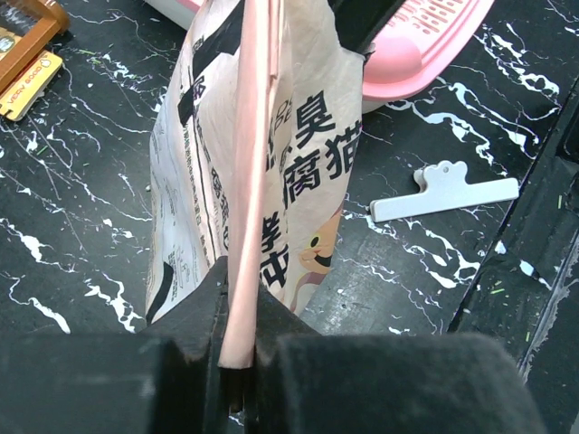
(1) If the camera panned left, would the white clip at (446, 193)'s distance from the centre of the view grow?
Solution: yes
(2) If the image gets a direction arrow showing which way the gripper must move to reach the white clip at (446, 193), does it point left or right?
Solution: right
